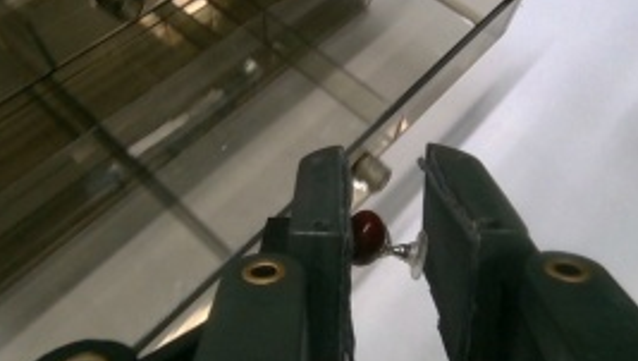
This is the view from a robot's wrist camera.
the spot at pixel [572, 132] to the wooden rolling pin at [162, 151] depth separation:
Not in this picture.
